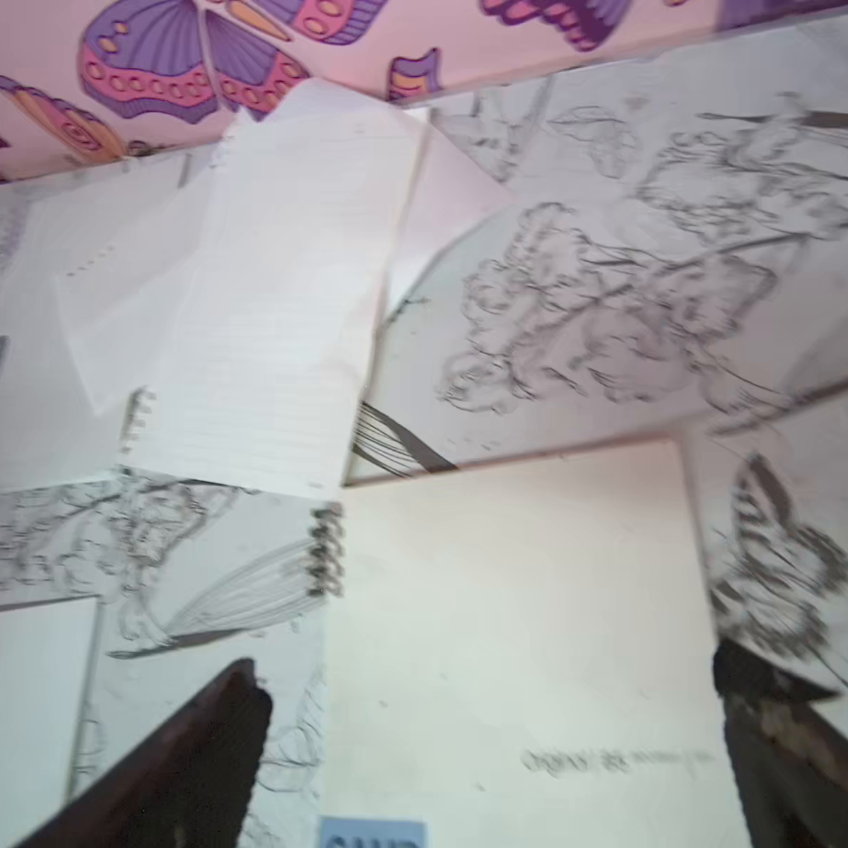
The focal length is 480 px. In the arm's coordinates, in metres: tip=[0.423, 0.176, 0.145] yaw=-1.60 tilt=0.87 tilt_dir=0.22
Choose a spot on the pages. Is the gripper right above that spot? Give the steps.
Pages: at (276, 295)
Going straight down, the gripper lands at: (576, 649)
Error right in the picture ≈ -0.195 m
Error up in the picture ≈ 0.205 m
Picture right, in the arm's axes = (cos(yaw), sin(yaw)) = (cos(-1.60), sin(-1.60)) = (-0.029, -1.000)
Picture up, in the arm's axes = (-sin(yaw), cos(yaw)) = (1.000, -0.029)
Move = error right × picture right + error up × picture up = -0.195 × (-0.029, -1.000) + 0.205 × (1.000, -0.029) = (0.211, 0.189) m
New position = tip + move = (0.423, 0.176) + (0.211, 0.189) = (0.634, 0.365) m
Distance to move = √(0.211² + 0.189²) = 0.283 m
Lined up (within 0.02 m)? 0.283 ≥ 0.02, so no
